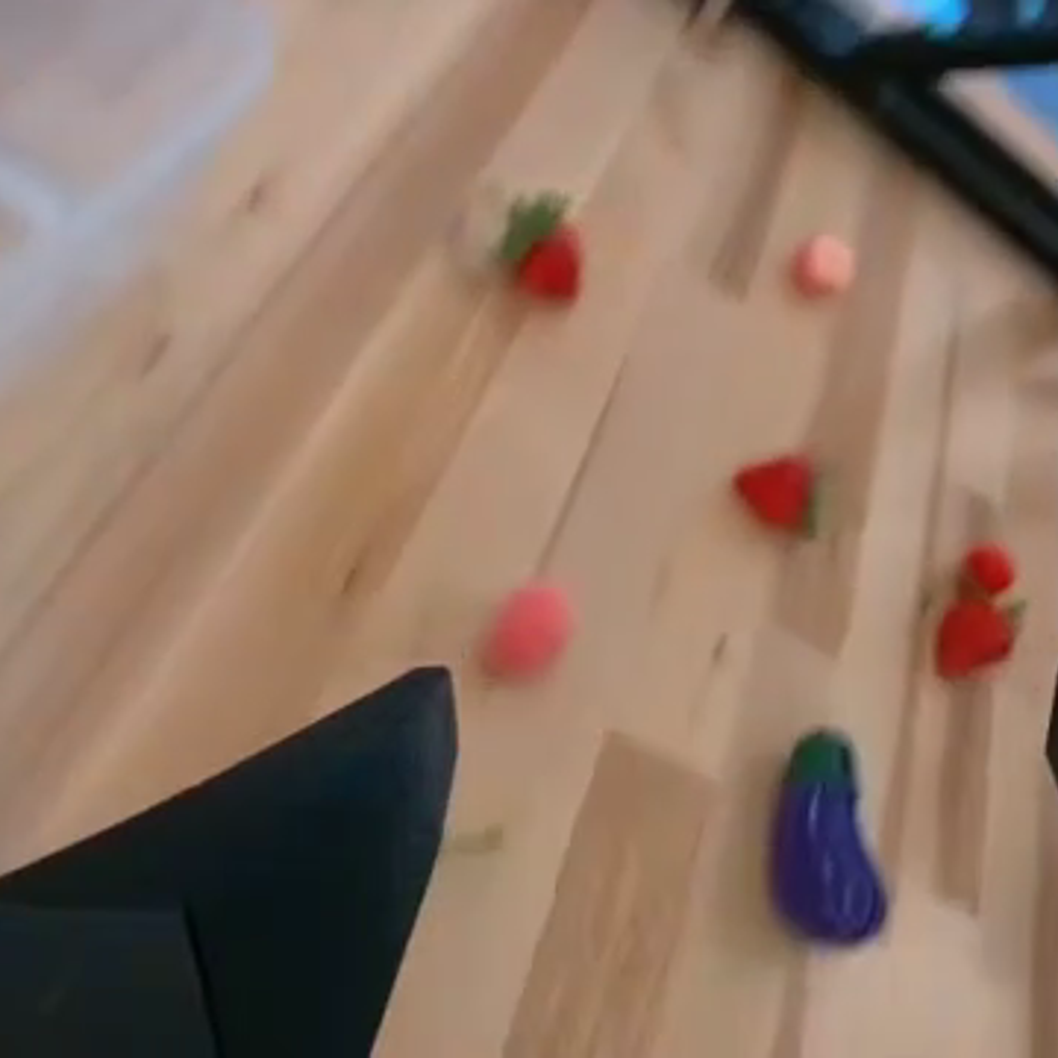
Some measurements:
which direction does the small strawberry at column 542, row 254 need to be dragged to reach the red strawberry at column 777, row 486, right or left?
Answer:
right
width of the small strawberry at column 542, row 254 more than 7 centimetres? Reply YES or NO.
Answer:
NO
